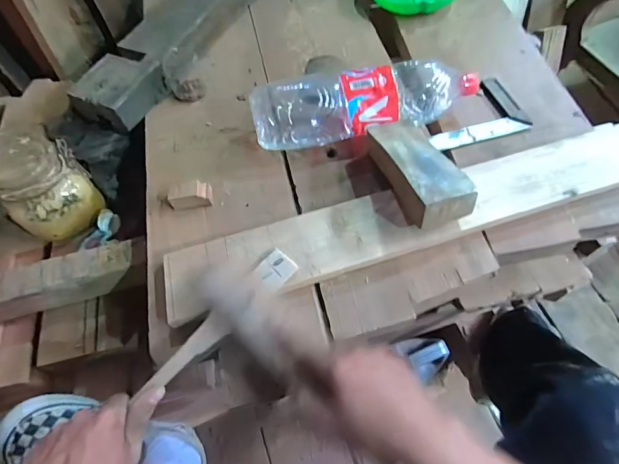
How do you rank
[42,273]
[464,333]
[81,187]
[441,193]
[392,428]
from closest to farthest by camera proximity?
[392,428]
[441,193]
[42,273]
[81,187]
[464,333]

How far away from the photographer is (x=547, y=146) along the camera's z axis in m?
0.486

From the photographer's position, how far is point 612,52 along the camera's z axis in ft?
3.385

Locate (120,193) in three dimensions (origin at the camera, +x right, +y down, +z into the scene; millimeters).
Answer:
(-299, -61, 614)

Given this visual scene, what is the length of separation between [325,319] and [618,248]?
116.4cm

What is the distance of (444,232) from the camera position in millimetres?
437

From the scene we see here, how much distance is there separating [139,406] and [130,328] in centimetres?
20.8

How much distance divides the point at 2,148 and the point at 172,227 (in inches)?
9.98

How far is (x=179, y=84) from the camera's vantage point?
1.928 ft

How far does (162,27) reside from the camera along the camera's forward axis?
0.614 metres

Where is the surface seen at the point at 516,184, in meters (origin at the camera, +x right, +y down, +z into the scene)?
(0.265, -0.061, 0.461)

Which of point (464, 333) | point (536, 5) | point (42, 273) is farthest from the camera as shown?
point (536, 5)

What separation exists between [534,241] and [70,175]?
633mm

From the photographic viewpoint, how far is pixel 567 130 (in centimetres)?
51.3

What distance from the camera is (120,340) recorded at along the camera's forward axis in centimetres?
52.2

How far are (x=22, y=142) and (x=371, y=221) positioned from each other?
0.476 metres

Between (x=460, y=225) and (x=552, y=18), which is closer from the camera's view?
(x=460, y=225)

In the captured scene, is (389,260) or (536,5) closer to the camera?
(389,260)

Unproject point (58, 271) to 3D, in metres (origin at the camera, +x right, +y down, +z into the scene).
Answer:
(-0.320, 0.051, 0.498)

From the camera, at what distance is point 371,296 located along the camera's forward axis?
0.421 m

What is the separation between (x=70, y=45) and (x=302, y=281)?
80.4cm

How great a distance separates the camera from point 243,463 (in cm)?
93.5

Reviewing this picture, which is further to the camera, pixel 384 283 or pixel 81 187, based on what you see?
pixel 81 187
